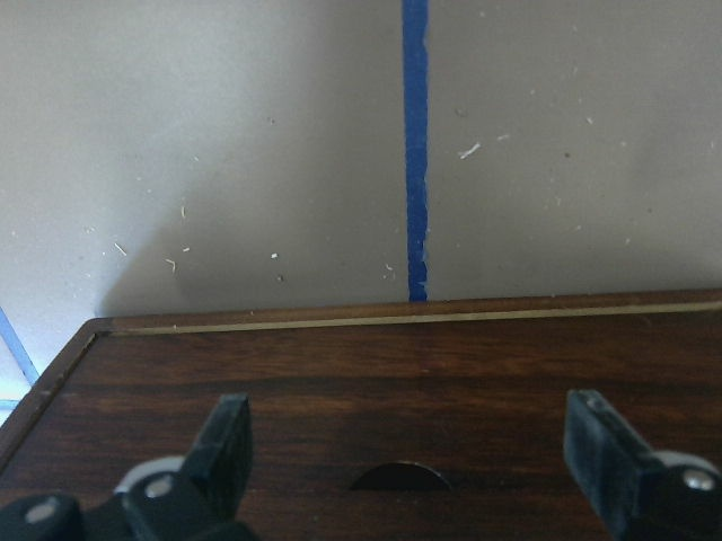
Out of the spot at <423, 343> and the spot at <380, 437>, the one further from the camera is the spot at <423, 343>.
The distance of the spot at <279, 142> from the spot at <640, 327> is about 18.7 cm.
The spot at <599, 338> and the spot at <381, 194> are 12.1 cm apart.
The depth of the spot at <640, 327> is 24.9 cm.
Measured point to point, the spot at <423, 343> and the spot at <380, 437> are 5.8 cm apart.
In this image, the depth of the spot at <381, 194> is roughly 24.2 cm.
The image puts the spot at <536, 118> at a depth of 21.9 cm.
Judging by eye, the spot at <599, 338> is 24.5 cm from the camera.
